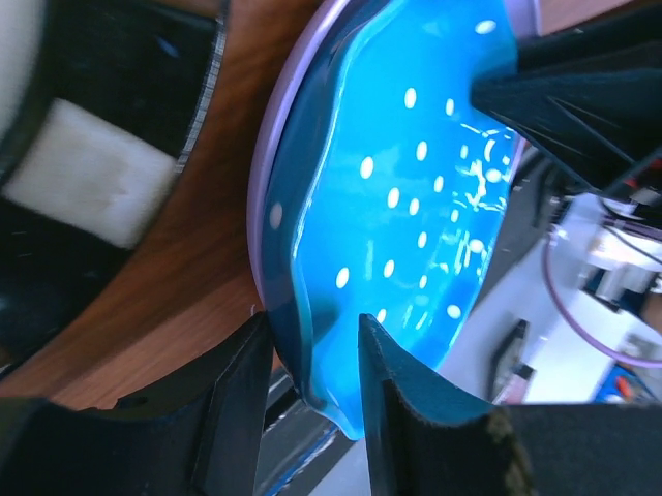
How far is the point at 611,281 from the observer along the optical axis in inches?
53.78

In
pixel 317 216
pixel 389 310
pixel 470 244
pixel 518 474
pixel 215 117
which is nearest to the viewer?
pixel 518 474

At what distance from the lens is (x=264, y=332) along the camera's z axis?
0.12 meters

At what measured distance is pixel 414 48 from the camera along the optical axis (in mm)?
160

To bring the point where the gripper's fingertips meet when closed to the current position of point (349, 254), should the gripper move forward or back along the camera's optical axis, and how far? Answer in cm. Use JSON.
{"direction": "forward", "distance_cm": 2.2}

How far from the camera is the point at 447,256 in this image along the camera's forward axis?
22.9cm

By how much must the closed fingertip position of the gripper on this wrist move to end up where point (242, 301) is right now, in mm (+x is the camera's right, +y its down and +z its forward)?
(-33, -3, 25)

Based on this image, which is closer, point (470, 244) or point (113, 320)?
point (113, 320)

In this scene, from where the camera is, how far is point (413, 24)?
6.03 inches

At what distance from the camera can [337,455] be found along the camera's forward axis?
311mm

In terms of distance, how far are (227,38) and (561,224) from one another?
508 millimetres

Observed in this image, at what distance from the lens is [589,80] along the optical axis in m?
0.17

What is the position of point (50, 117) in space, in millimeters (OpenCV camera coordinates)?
(-61, -28, 85)

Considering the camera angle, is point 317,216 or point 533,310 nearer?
point 317,216

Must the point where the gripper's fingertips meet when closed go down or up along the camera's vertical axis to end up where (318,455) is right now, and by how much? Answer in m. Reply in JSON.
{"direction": "down", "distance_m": 0.121}

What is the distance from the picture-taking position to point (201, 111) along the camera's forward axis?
0.322ft

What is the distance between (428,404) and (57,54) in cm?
10.0

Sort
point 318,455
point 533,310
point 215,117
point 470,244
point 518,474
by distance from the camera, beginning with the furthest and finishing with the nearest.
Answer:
point 533,310 → point 318,455 → point 470,244 → point 215,117 → point 518,474

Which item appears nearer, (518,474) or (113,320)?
(518,474)

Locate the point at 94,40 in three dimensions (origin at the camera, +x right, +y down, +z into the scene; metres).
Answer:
(-0.051, -0.044, 0.084)

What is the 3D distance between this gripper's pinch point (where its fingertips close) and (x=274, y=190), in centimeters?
5.4

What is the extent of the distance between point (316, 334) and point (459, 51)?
138 millimetres

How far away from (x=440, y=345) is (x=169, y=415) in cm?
19.1

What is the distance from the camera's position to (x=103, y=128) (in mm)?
90

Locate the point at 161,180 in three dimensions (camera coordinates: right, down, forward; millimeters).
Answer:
(-43, -18, 99)

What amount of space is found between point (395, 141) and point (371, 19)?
6.7 cm

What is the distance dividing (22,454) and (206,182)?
113 mm
